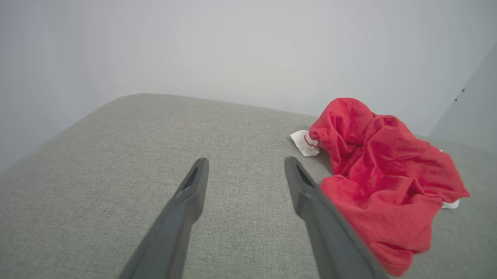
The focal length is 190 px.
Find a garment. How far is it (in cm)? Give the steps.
Position in the image: (394, 181)
Edge pixels: (329, 103), (431, 229)
Size in the image = √((431 - 329)² + (229 - 103)²) = 162 px
Real size ≈ 19.2 cm
Distance = focal length × real size / size in the image = 190 × 19.2 / 162 = 22.5 cm
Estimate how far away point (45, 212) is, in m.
0.177
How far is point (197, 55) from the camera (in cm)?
54.1
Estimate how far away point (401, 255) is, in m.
0.176
